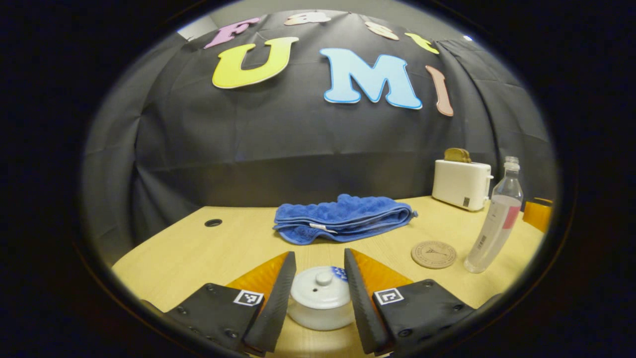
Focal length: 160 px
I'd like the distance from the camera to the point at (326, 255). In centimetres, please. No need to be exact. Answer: About 27 centimetres
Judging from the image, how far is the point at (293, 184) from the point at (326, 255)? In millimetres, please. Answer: About 294 millimetres
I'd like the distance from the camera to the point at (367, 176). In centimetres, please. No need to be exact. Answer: About 51 centimetres
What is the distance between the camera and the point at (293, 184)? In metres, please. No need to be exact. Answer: About 0.50 metres
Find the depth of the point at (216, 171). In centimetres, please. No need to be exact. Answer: About 47 centimetres
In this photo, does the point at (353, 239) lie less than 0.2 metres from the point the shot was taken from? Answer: No
